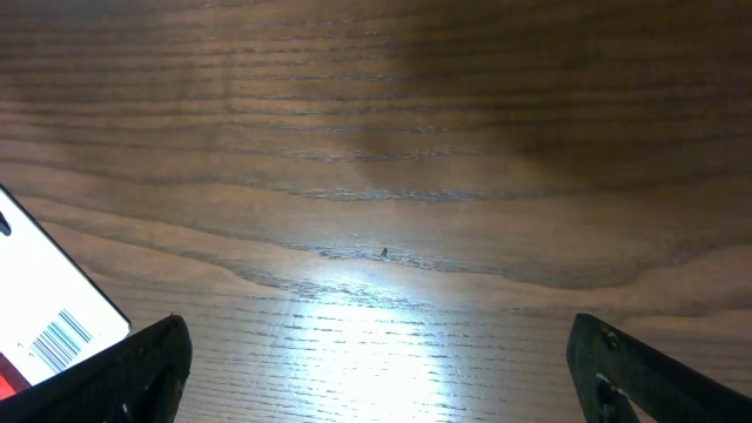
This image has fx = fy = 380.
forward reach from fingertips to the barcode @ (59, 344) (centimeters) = 8.1
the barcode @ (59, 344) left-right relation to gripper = left
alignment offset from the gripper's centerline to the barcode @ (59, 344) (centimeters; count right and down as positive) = (-16.8, 7.9)
